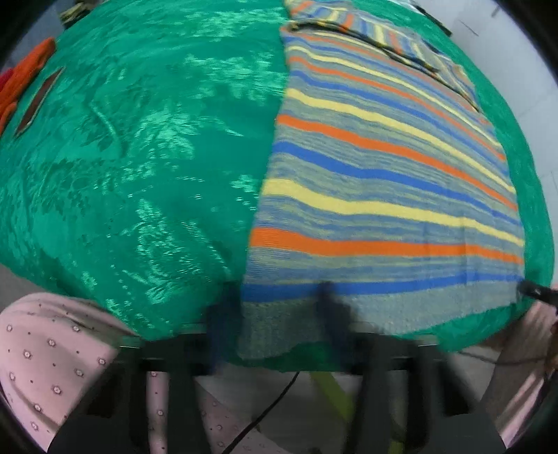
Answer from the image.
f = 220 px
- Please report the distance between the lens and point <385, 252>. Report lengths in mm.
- approx. 128 mm
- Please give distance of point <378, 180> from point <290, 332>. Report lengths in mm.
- approx. 116 mm
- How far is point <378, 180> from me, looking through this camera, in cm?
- approx. 13.8 cm
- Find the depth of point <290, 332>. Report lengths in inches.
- approx. 4.5 in
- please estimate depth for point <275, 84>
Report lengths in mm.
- approx. 151 mm
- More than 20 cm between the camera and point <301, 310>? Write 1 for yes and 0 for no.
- 0
